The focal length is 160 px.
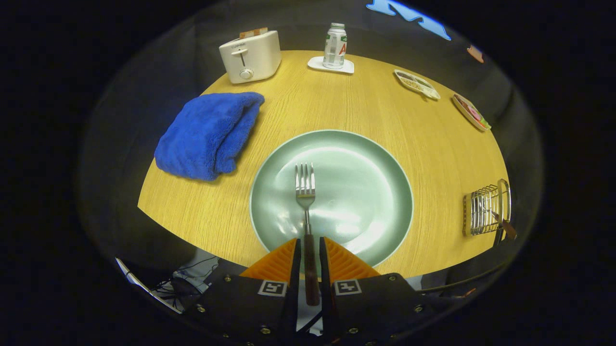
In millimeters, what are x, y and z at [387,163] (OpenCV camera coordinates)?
(99, -24, 189)

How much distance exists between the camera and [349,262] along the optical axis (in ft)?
0.315

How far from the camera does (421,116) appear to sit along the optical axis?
0.269 metres

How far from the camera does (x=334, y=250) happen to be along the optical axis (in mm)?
117

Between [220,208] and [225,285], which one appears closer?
[225,285]

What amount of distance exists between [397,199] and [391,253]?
0.256 ft

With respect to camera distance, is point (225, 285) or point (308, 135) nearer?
point (225, 285)

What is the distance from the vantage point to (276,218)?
0.561ft

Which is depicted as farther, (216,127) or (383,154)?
(383,154)

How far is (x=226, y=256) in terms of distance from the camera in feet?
0.504

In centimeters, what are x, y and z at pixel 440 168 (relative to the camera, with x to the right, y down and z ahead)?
(23.6, -2.3, 21.7)

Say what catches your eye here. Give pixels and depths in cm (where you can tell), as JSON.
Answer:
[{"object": "can", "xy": [334, 45]}, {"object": "white toaster", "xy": [250, 56]}, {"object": "wooden table", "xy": [337, 105], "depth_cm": 25.8}, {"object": "brown handle", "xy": [506, 229]}, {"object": "fork", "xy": [305, 202], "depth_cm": 17.9}, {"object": "white coaster", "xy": [317, 63], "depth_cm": 33.0}]

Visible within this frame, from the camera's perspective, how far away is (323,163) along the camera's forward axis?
19.8cm

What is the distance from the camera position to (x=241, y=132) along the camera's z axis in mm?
182

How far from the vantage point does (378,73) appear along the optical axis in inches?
13.51

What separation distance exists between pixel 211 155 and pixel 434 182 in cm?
33.0

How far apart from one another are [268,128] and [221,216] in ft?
0.536

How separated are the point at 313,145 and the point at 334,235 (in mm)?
129
